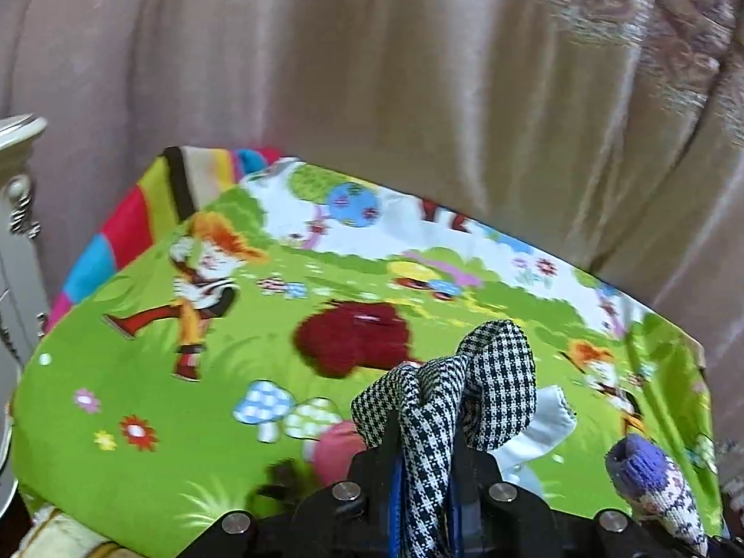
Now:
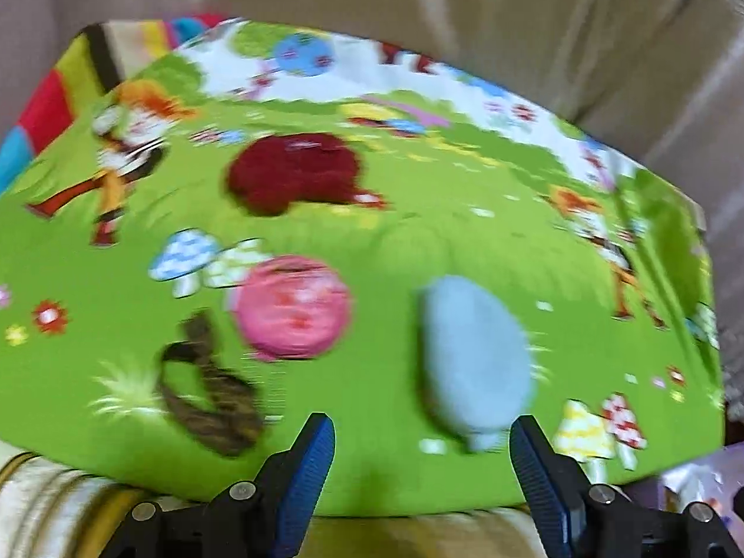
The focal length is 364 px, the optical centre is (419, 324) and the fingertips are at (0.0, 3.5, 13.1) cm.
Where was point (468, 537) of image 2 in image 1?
out of view
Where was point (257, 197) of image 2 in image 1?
[326, 360]
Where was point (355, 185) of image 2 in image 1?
[408, 356]
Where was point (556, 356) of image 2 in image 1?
[567, 500]
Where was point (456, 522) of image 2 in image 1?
out of view
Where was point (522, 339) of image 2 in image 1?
[541, 488]
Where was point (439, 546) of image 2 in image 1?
out of view
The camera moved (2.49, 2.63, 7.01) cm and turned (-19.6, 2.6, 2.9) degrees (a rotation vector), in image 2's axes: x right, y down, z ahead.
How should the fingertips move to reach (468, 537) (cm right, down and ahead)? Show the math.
Match in image 1: out of view, so can't triangulate
Estimated depth ≈ 16.5 cm
Right of the camera ≈ 2.5 cm
Down from the camera ≈ 11.1 cm
From the fingertips = (right, down, depth) - fingertips = (2.5, 11.1, 16.5) - (0.0, 3.5, 13.1) = (2.5, 7.6, 3.4) cm
Is that point where the fingertips would close? no
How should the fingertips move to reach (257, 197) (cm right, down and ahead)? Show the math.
Match in image 1: (326, 360)
Lens distortion: too large to triangulate
Estimated depth ≈ 25.0 cm
Right of the camera ≈ -12.6 cm
Down from the camera ≈ -9.9 cm
From the fingertips = (right, down, depth) - fingertips = (-12.6, -9.9, 25.0) - (0.0, 3.5, 13.1) = (-12.6, -13.4, 11.9) cm
Is that point where the fingertips would close? no
